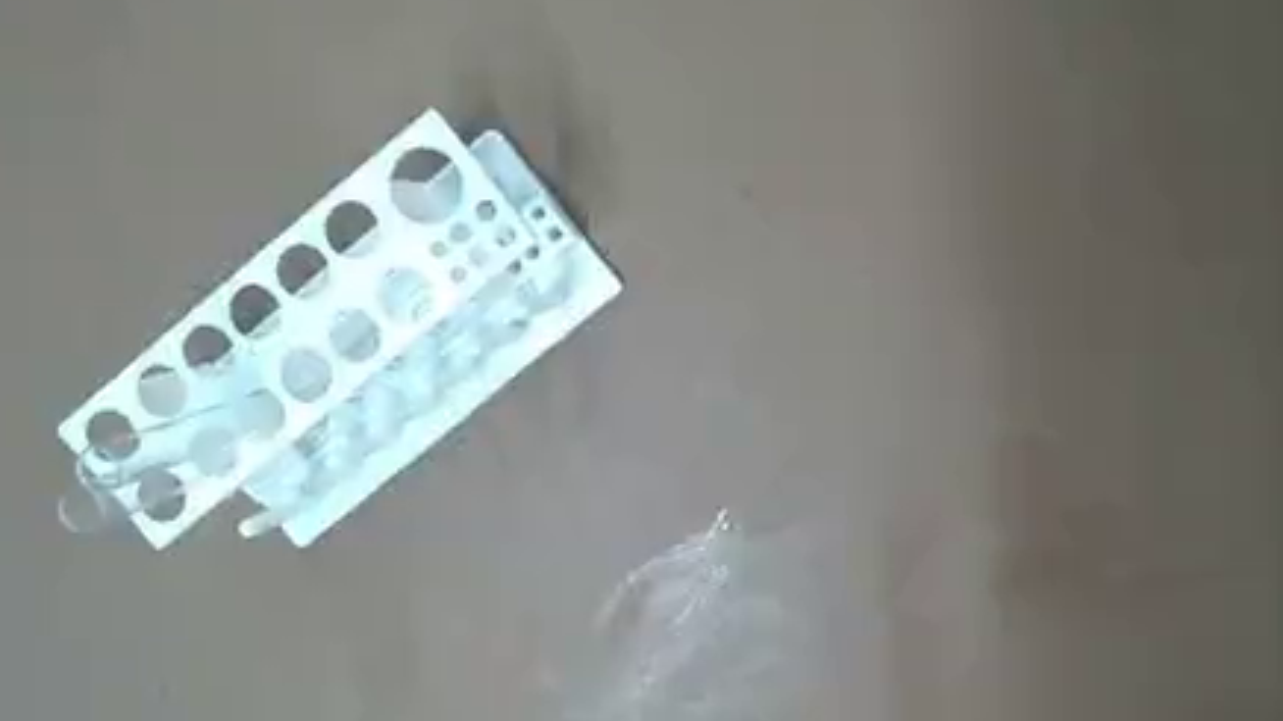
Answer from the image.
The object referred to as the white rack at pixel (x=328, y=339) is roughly 240mm long.
